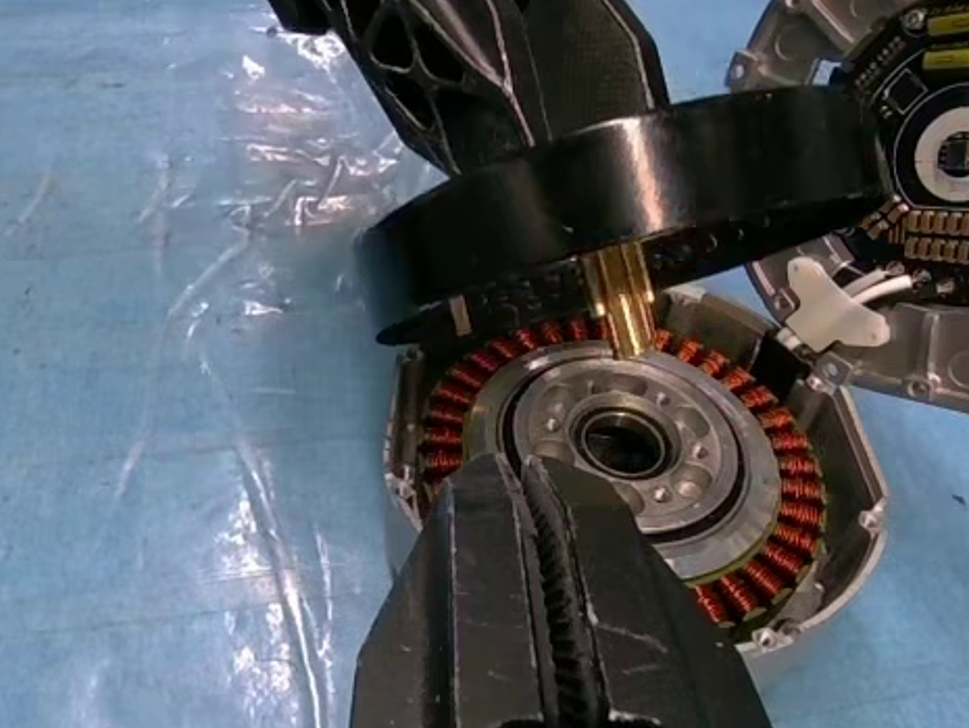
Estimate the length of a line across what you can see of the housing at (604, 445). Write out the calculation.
Actual size ≈ 9.4 cm
Edge pixels: (397, 381), (883, 532)
Size in pixels = √((883 - 397)² + (532 - 381)²) = 509 px
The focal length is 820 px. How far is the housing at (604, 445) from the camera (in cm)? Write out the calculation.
Distance from the camera = focal length · actual size / size in pixels = 820 · 9.4 / 509 = 15.1 cm
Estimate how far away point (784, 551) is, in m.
0.141
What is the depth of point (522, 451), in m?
0.140
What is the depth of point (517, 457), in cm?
14.0
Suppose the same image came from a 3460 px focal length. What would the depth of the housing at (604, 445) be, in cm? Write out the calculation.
Distance from the camera = focal length · actual size / size in pixels = 3460 · 9.4 / 509 = 63.9 cm
